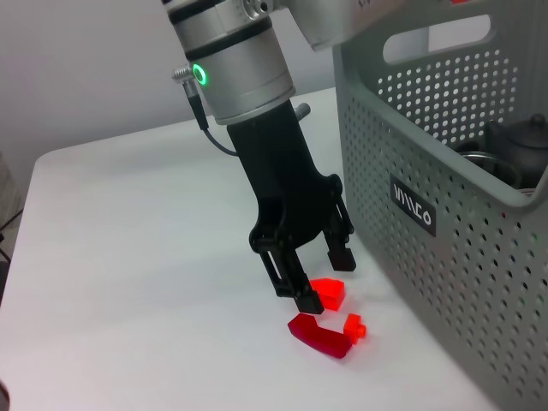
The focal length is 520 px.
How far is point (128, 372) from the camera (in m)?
0.39
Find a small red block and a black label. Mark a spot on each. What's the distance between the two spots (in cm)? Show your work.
Small red block: at (330, 288), depth ≈ 40.7 cm
Black label: at (408, 200), depth ≈ 33.4 cm
Difference in the image plane ≈ 8.1 cm
Depth difference = 40.7 - 33.4 = 7.3 cm
Total distance = sqrt(difference in the image plane^2 + depth difference^2) = sqrt(8.1^2 + 7.3^2) = 10.9 cm
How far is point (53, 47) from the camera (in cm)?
69.9
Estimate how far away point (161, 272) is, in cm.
47.9
